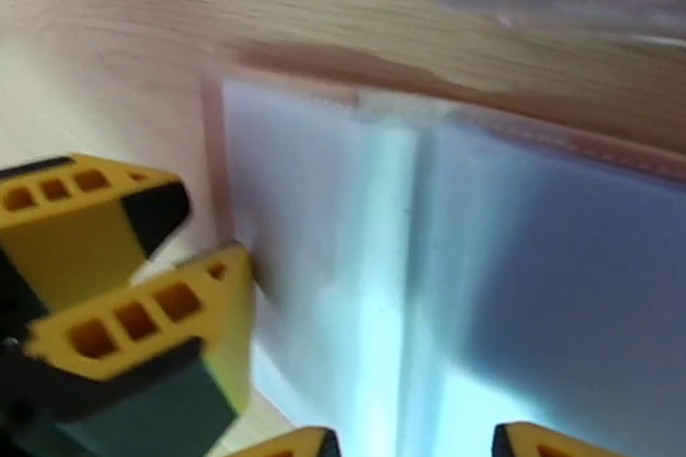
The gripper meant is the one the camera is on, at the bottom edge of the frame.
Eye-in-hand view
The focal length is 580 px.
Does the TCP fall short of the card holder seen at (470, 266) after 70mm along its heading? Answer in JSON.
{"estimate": false}
